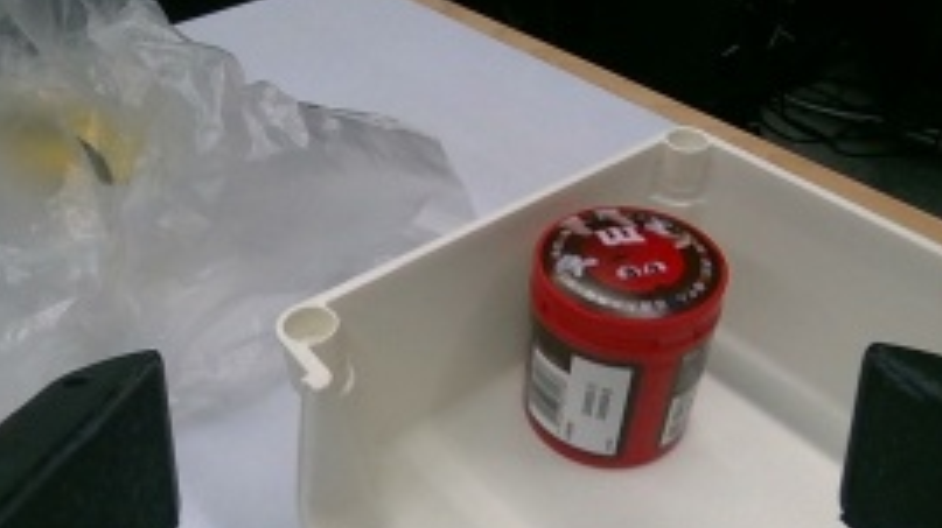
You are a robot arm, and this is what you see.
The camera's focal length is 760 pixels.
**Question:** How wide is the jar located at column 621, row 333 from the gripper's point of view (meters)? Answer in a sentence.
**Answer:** The span of the jar located at column 621, row 333 from edge to edge is 0.061 m.

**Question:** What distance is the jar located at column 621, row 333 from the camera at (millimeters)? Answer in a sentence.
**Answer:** From the viewpoint of this photo, the jar located at column 621, row 333 is 242 mm away.

